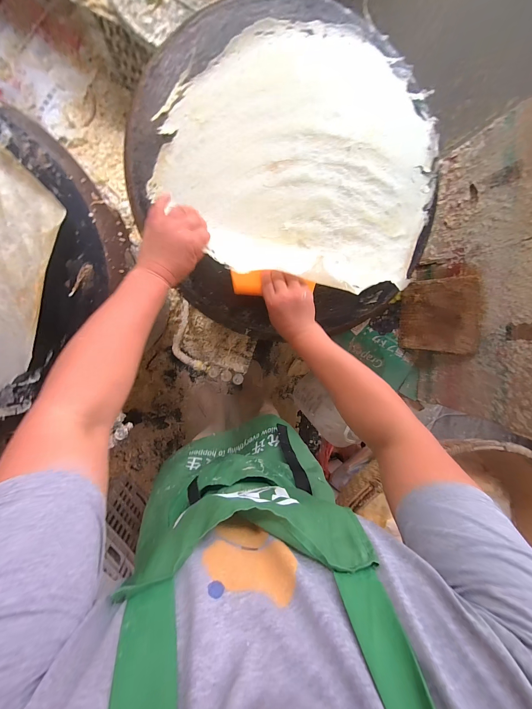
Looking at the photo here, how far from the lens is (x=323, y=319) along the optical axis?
0.57 metres

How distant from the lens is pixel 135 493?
1.29 m

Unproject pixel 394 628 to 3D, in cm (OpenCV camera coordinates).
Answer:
(8.5, 18.1, 17.3)

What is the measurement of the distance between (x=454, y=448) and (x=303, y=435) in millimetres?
841

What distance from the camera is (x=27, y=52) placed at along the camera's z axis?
40.75 inches

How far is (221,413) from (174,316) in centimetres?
50.1

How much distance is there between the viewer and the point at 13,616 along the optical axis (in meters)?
0.14

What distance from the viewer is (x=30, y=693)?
0.414 feet

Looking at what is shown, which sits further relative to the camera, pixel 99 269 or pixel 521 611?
pixel 99 269

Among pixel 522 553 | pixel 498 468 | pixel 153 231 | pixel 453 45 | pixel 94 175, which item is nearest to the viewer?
pixel 522 553

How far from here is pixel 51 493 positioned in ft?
0.63

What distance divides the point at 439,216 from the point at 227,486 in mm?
896

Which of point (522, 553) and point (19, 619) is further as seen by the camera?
point (522, 553)

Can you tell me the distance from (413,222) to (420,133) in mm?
185

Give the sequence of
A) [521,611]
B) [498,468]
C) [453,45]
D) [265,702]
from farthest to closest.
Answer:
[498,468], [453,45], [521,611], [265,702]

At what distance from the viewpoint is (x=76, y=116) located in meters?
1.08

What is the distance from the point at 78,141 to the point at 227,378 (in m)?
1.27

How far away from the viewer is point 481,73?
67.6 centimetres

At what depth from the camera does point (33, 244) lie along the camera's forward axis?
463 millimetres

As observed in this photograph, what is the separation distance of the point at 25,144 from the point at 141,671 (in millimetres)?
723

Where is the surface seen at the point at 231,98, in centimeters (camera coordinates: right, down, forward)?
(-6.3, -46.6, 47.6)

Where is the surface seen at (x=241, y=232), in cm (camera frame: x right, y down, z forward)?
(-4.9, -24.1, 51.9)

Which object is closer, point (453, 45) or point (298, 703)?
point (298, 703)
